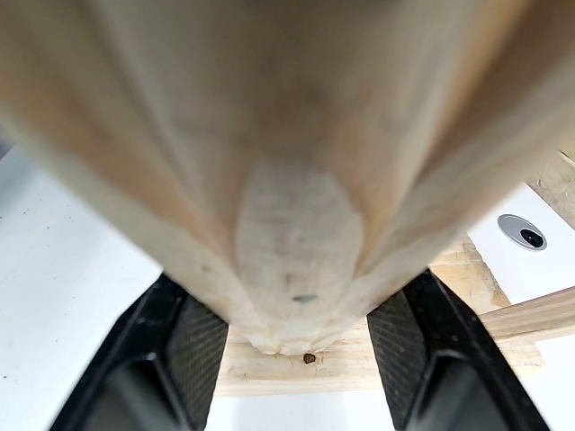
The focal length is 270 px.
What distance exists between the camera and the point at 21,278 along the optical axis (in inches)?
7.53

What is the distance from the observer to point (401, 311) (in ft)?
0.205

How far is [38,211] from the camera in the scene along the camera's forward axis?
0.231 metres

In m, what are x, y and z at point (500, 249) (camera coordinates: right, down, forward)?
(0.217, 0.035, 0.274)

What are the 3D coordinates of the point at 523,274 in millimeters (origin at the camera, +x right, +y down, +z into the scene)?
(226, 57, 255)

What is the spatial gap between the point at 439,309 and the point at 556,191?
0.417 metres

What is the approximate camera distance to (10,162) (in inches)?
10.47

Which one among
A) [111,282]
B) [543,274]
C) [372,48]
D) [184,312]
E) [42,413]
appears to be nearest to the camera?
[372,48]

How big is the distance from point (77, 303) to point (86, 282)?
16 mm

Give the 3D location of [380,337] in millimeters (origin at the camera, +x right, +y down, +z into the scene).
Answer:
(24, 32, 70)

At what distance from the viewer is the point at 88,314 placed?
181 millimetres

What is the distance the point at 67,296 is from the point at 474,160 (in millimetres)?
239

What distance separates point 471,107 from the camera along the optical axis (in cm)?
4.1

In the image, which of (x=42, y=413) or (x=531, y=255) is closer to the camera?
(x=42, y=413)

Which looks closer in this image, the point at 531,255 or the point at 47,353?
the point at 47,353

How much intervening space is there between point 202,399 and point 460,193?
0.245 ft

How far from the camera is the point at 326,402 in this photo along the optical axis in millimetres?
157

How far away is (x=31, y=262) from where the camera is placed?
0.656ft

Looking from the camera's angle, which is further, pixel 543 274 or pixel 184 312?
pixel 543 274

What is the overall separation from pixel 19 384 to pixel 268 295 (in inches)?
7.41

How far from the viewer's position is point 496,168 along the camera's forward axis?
1.84 inches

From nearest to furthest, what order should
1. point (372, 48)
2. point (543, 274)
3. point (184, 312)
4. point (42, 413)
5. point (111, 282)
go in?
point (372, 48)
point (184, 312)
point (42, 413)
point (111, 282)
point (543, 274)

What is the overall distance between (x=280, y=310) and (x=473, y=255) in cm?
22.9
